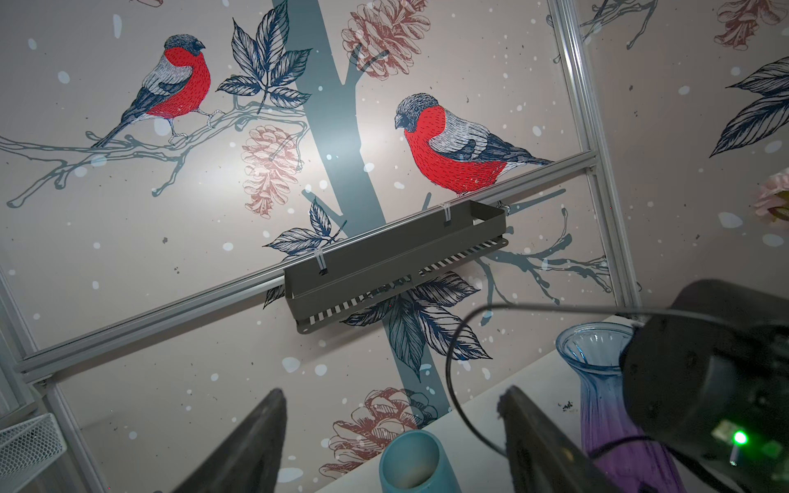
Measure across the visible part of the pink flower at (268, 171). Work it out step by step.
Actual size ≈ 9.4 cm
Edge pixels: (246, 172), (296, 170)
Apparent size = sqrt((296 - 246)^2 + (172 - 170)^2) = 50 px
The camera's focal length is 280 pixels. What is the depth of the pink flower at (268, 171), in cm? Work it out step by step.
Distance from the camera = focal length * actual size / apparent size = 280 * 9.4 / 50 = 52.6 cm
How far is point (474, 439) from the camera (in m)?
0.54
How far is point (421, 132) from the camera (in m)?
0.64
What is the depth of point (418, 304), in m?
0.64
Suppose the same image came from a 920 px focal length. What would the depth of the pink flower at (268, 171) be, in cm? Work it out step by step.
Distance from the camera = focal length * actual size / apparent size = 920 * 9.4 / 50 = 173.0 cm
